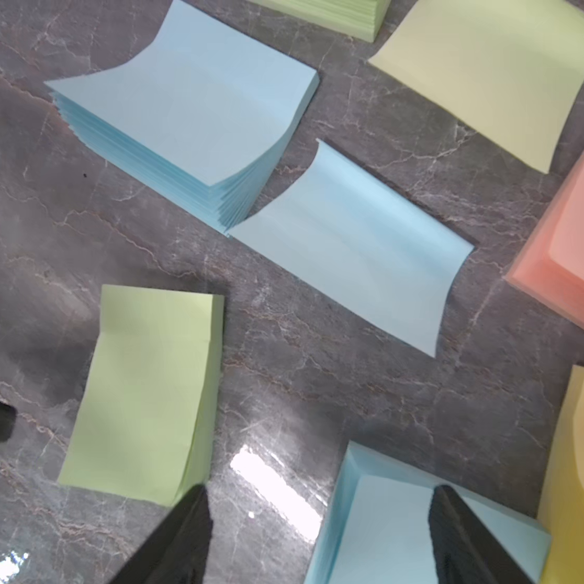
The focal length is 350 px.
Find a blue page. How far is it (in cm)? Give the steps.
Position in the image: (341, 232)
Edges: (282, 192), (447, 295)
Size in pixels = sqrt((447 - 282)^2 + (295 - 192)^2) = 195 px
Actual size: about 8.2 cm
Depth = focal length * actual size / size in pixels = 350 * 8.2 / 195 = 14.7 cm
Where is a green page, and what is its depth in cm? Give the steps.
Position in the image: (138, 450)
Edges: (88, 379), (216, 405)
Size in pixels = sqrt((216 - 88)^2 + (405 - 379)^2) = 131 px
Actual size: about 5.7 cm
Depth = focal length * actual size / size in pixels = 350 * 5.7 / 131 = 15.2 cm
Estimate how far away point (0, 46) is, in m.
0.189
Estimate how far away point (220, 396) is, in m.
0.159
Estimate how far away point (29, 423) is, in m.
0.170
